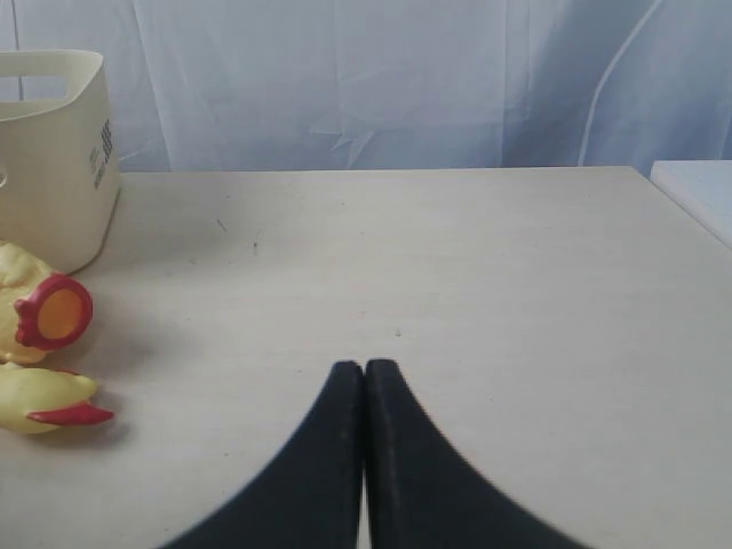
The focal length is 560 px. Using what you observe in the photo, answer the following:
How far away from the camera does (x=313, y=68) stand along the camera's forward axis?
28.97 inches

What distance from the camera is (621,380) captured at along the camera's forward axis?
381mm

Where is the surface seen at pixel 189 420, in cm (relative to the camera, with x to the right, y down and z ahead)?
(-10.8, 10.5, 35.0)

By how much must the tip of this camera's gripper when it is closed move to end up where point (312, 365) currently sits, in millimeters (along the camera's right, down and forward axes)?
(-37, 45, 270)

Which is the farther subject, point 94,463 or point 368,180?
point 368,180

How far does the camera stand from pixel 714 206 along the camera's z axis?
56.6 centimetres

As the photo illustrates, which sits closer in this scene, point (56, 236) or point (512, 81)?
point (56, 236)

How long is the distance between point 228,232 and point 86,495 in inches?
11.24

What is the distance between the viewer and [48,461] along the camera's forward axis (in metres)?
0.325

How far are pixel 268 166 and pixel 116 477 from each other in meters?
0.541

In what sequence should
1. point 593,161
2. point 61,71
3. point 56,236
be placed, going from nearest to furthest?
1. point 56,236
2. point 61,71
3. point 593,161

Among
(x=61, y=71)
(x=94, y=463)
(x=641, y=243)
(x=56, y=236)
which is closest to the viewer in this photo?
(x=94, y=463)

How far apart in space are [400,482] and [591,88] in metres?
0.794

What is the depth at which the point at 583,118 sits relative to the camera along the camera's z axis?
782mm

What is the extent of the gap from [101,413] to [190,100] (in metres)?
0.520

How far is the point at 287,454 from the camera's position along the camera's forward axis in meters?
0.081

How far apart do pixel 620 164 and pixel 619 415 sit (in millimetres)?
555

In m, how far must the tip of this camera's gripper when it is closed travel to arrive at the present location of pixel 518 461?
0.239

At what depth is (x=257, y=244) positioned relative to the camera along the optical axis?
20.87 inches

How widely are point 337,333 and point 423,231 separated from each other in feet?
0.563

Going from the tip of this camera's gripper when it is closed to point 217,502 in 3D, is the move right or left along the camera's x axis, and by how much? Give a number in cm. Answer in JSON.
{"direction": "left", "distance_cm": 7.9}

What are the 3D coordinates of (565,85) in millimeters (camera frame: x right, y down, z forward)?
(270, -222, 759)

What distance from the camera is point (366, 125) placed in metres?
0.772

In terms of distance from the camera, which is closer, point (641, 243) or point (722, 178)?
point (641, 243)

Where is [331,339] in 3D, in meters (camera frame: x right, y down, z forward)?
(-0.024, 0.065, 0.415)

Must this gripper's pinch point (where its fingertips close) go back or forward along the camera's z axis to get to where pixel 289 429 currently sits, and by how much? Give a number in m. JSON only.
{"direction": "forward", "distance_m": 0.223}

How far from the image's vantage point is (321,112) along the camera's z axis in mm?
764
